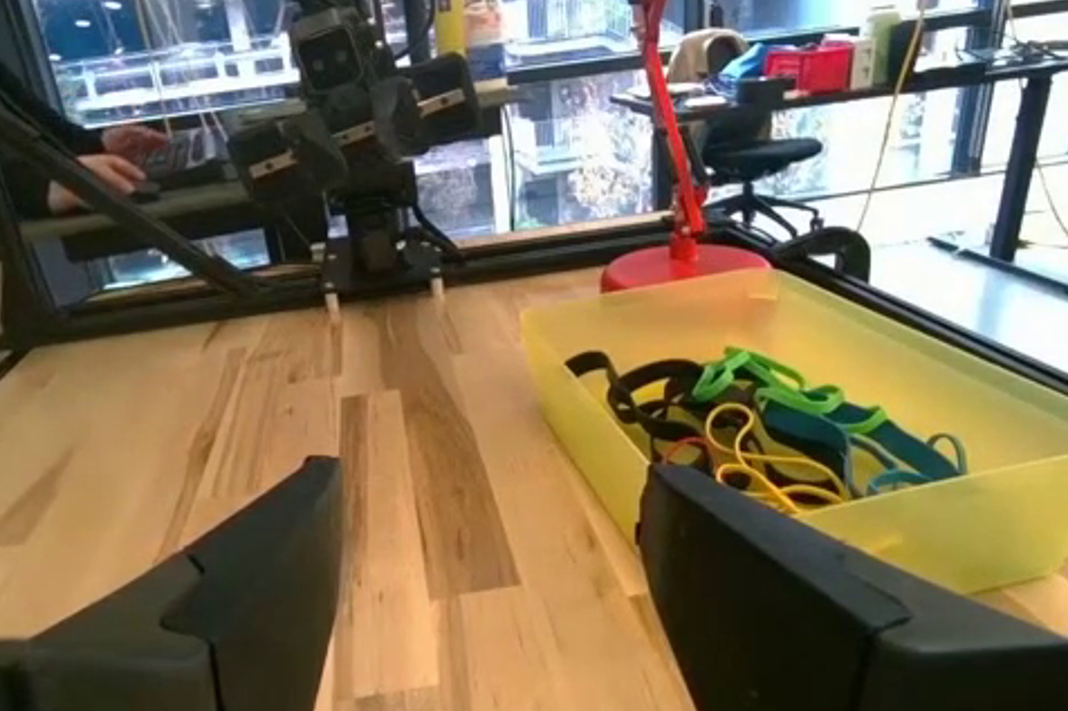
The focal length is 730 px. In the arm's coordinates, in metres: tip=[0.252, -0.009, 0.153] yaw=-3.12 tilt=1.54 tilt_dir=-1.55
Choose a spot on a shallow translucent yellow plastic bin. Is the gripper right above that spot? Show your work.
Shallow translucent yellow plastic bin: pixel (979, 532)
Spot straight below the gripper: below the picture
Gap right in the picture ≈ 0.187 m
Gap up in the picture ≈ 0.140 m
Picture right, in the arm's axes = (cos(yaw), sin(yaw)) = (cos(-3.12), sin(-3.12)) = (-1.000, -0.022)
Picture up, in the arm's axes = (-sin(yaw), cos(yaw)) = (0.022, -1.000)
Move = gap right * picture right + gap up * picture up = 0.187 * (-1.000, -0.022) + 0.140 * (0.022, -1.000) = (-0.184, -0.144) m
New position = tip + move = (0.252, -0.009) + (-0.184, -0.144) = (0.068, -0.153) m
Distance to move = sqrt((-0.184)^2 + (-0.144)^2) = 0.234 m
Lined up (within 0.02 m)? 0.234 >= 0.02, so no
